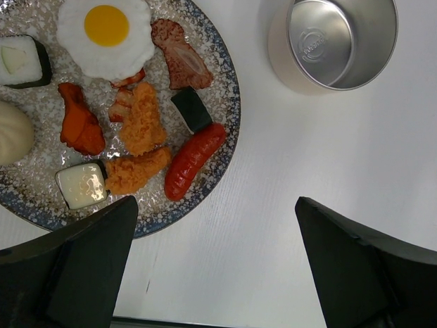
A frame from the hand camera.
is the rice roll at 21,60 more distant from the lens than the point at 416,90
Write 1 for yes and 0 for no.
0
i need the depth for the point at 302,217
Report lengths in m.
0.141 metres.
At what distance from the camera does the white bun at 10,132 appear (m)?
0.244 metres.
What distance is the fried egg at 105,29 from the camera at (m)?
0.255 metres.
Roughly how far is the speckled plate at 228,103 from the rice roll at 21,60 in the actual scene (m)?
0.194 metres.
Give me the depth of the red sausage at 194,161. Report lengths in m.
0.278 metres.
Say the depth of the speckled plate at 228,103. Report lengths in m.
0.296 metres.
